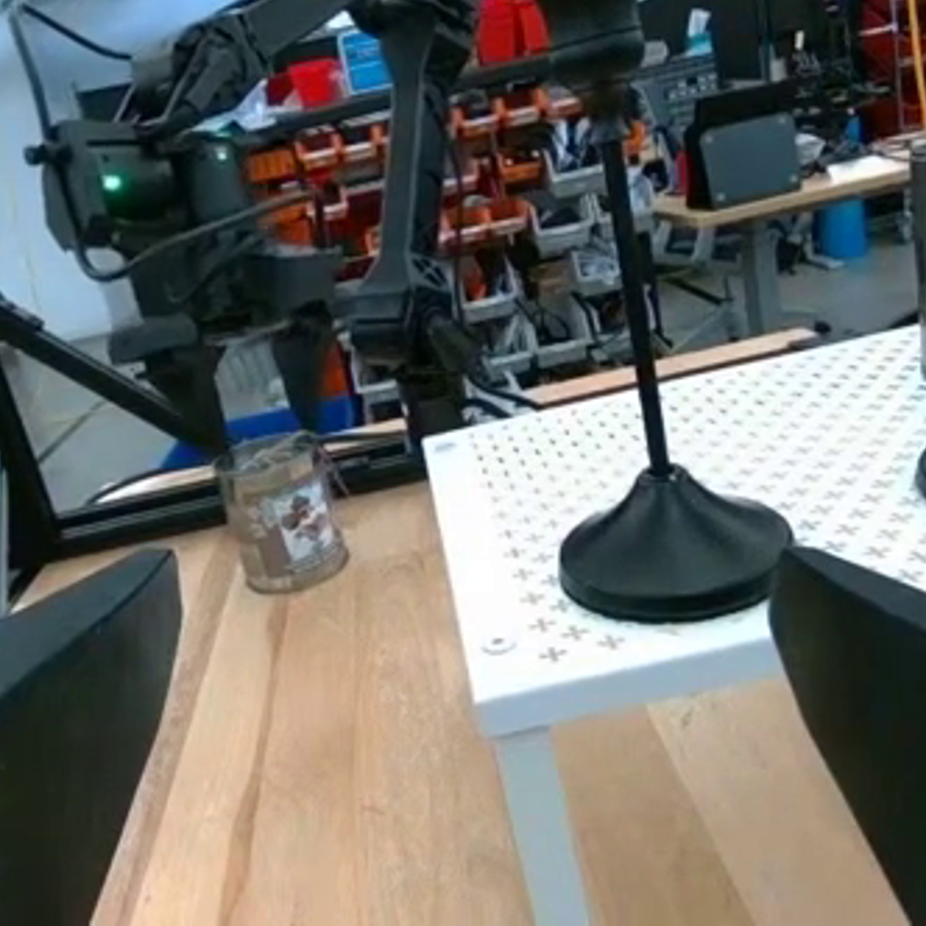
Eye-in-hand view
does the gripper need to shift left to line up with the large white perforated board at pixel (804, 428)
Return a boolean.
False
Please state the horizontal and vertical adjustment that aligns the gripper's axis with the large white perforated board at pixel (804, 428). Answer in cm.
It's 15.1 cm to the right and 6.6 cm down in the gripper's frame.
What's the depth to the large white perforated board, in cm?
Estimated at 35.0 cm.
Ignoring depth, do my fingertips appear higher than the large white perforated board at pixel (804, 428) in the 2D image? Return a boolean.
False.
